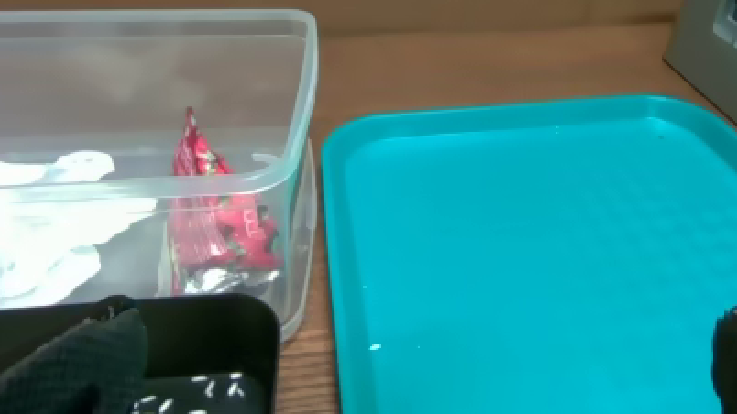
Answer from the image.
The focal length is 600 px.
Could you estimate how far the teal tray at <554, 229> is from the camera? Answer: 14.3 inches
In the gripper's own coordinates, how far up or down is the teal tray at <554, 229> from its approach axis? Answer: Down by 5.8 inches
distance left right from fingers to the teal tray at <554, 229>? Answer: Right by 2.9 inches
